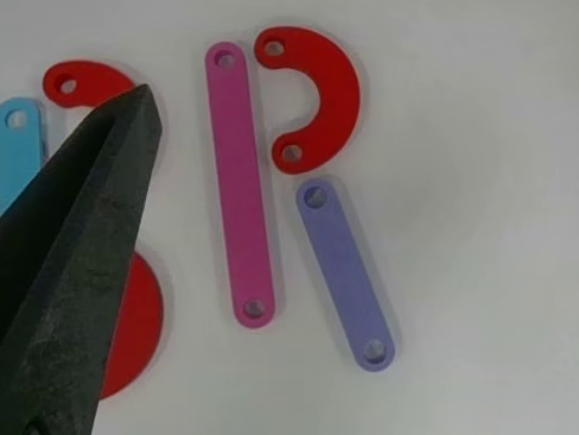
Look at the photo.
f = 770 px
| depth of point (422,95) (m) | 0.35 |
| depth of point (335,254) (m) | 0.34 |
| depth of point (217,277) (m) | 0.35 |
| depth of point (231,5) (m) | 0.36 |
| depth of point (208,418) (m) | 0.34 |
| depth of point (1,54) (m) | 0.37 |
